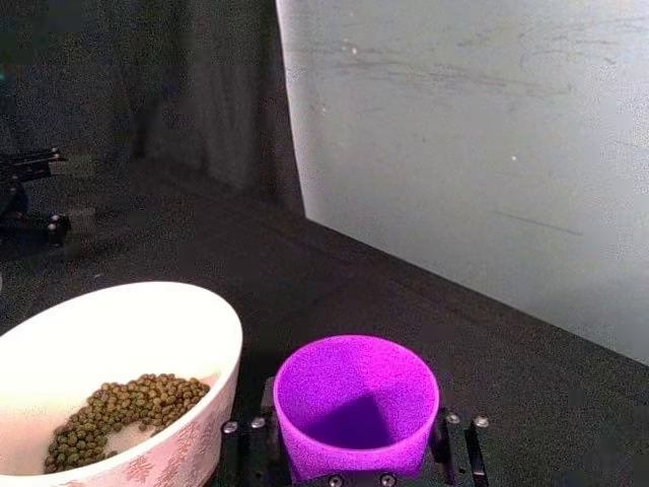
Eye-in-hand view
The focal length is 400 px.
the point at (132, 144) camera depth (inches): 31.8
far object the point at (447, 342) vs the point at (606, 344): point at (606, 344)
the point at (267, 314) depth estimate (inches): 13.8
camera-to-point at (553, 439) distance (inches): 9.3
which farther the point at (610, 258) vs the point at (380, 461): point at (610, 258)
